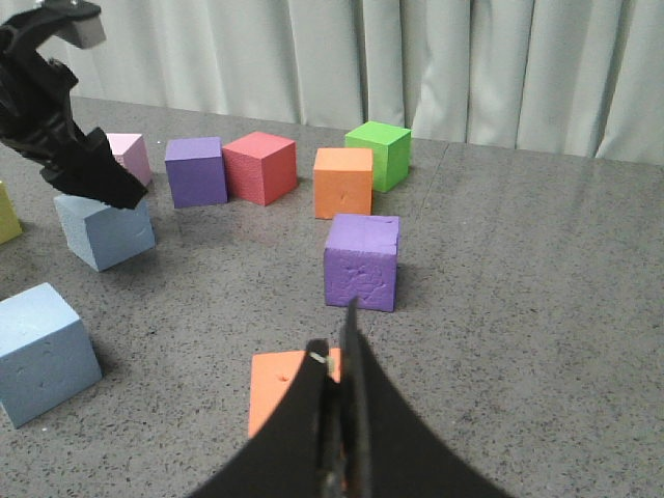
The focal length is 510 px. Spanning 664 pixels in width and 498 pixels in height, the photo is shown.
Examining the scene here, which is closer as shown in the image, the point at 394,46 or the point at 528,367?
the point at 528,367

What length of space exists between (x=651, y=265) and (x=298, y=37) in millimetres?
533

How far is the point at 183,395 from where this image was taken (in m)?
0.360

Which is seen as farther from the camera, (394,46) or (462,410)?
(394,46)

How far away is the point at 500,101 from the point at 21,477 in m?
0.661

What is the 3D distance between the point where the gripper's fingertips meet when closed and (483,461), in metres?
0.243

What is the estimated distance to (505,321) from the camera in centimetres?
42.2

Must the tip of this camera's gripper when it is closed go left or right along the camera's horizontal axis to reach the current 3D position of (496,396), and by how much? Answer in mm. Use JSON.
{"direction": "right", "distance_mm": 113}

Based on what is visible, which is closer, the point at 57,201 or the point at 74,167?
the point at 74,167

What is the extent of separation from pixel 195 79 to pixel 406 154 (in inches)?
16.54

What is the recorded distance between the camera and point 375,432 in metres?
0.076

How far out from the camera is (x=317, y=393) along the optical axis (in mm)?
88

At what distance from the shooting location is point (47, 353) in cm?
33.5

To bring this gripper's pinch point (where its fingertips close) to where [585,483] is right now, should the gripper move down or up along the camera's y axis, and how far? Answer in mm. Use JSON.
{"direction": "down", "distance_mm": 113}

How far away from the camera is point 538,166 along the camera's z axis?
0.677m

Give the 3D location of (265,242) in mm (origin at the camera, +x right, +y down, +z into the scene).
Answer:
(-66, 5, 526)

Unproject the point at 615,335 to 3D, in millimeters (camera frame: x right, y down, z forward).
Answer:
(226, 78, 407)

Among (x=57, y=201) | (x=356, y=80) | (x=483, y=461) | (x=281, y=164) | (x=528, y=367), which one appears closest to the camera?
(x=483, y=461)

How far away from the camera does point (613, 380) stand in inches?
14.50

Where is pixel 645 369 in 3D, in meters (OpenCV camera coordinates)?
(0.231, 0.097, 0.376)

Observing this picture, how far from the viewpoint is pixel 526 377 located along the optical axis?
371 mm

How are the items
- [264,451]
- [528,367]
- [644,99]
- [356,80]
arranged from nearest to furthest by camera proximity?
[264,451] → [528,367] → [644,99] → [356,80]

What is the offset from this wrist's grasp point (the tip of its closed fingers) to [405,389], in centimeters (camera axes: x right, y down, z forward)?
(5.1, 7.6, 24.6)

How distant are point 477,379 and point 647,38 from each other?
48.8cm

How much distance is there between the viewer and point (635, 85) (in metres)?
0.636

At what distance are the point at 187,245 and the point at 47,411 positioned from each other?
0.686 ft

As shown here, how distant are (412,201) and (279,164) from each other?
0.526 ft
